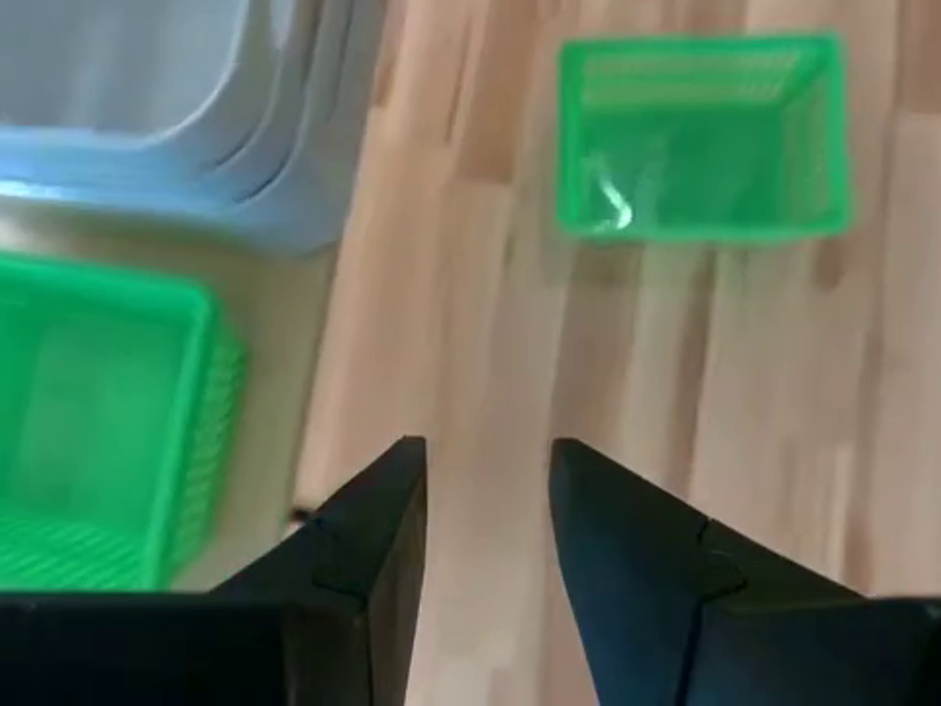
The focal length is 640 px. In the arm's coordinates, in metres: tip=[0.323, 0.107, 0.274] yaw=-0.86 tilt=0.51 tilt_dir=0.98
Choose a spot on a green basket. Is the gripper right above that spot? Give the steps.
Green basket: at (26, 379)
Spot straight below the gripper: (531, 455)
Gap right in the picture ~ -0.213 m
Gap up in the picture ~ 0.034 m
Picture right, in the arm's axes = (cos(yaw), sin(yaw)) = (cos(-0.86), sin(-0.86)) = (0.652, -0.758)
Picture up, in the arm's axes = (-sin(yaw), cos(yaw)) = (0.758, 0.652)
Move = gap right * picture right + gap up * picture up = -0.213 * (0.652, -0.758) + 0.034 * (0.758, 0.652) = (-0.113, 0.184) m
Target = tip + move = (0.323, 0.107) + (-0.113, 0.184) = (0.210, 0.291) m
Distance to move = sqrt((-0.113)**2 + 0.184**2) = 0.216 m
Lined up (within 0.02 m)? 0.216 >= 0.02, so no
